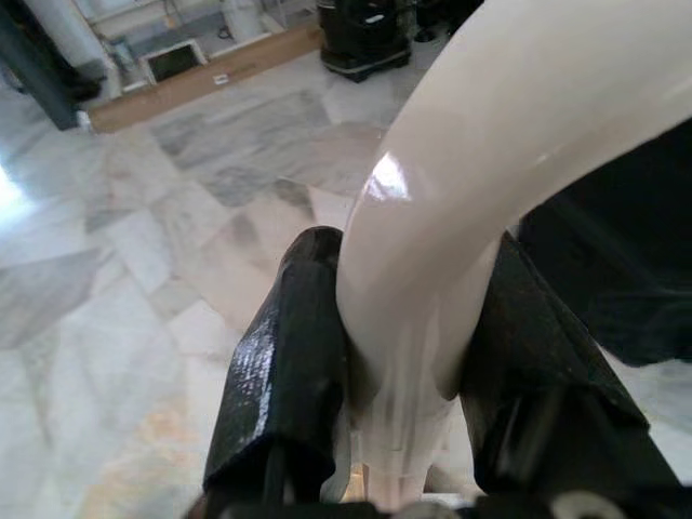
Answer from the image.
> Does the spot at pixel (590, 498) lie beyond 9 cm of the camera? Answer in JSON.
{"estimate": false}
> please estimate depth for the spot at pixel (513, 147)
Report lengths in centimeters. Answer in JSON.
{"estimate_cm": 6.5}
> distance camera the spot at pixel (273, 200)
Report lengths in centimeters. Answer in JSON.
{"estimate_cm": 119.2}
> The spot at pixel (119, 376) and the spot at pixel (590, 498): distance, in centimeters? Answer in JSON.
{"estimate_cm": 102.8}
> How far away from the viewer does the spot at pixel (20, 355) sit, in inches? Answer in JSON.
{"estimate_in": 39.9}
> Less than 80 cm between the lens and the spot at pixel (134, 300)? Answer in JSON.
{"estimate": false}
